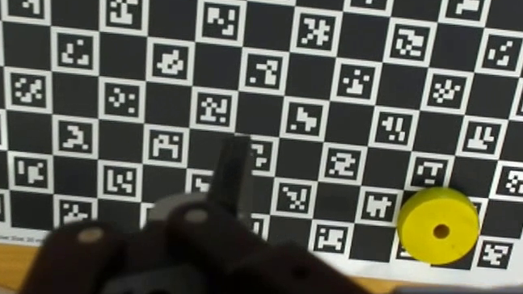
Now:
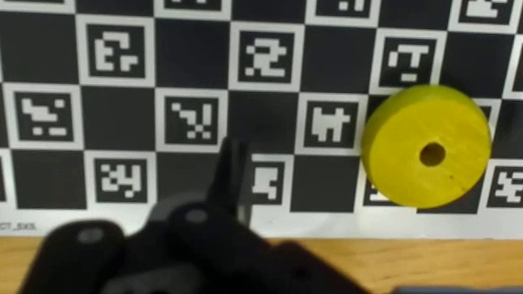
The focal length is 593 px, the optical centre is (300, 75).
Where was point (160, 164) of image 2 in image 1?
[271, 223]
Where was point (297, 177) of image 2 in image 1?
[355, 237]
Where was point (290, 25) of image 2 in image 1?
[359, 146]
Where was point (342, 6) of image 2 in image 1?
[391, 137]
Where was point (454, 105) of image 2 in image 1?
[457, 202]
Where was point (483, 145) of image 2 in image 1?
[474, 228]
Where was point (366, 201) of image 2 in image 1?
[398, 256]
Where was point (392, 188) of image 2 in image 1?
[415, 249]
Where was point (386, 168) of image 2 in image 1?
[412, 236]
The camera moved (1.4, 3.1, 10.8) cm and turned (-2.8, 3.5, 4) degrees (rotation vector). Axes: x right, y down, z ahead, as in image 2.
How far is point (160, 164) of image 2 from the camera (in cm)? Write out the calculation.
In image 1: (271, 223)
Lens distortion: small
Without the rotation = (271, 223) rotated by (2.8, -3.5, -4) degrees = (244, 196)
Parallax in x = 244 − 160 = 84 px
Pixels from centre = 244 − 300 = -56 px
Depth = (focal length × move right − pixels from centre × move ahead) / parallax = (593 × 1.4 − (-56) × 10.8) / 84 = (830.2 − (-604.8)) / 84 = 1435 / 84 = 17.1 cm
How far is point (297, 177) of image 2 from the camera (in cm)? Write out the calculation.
In image 1: (355, 237)
Lens distortion: small
Without the rotation = (355, 237) rotated by (2.8, -3.5, -4) degrees = (328, 203)
Parallax in x = 328 − 297 = 31 px
Pixels from centre = 328 − 300 = 28 px
Depth = (focal length × move right − pixels from centre × move ahead) / parallax = (593 × 1.4 − 28 × 10.8) / 31 = (830.2 − 302.4) / 31 = 527.8 / 31 = 17.0 cm
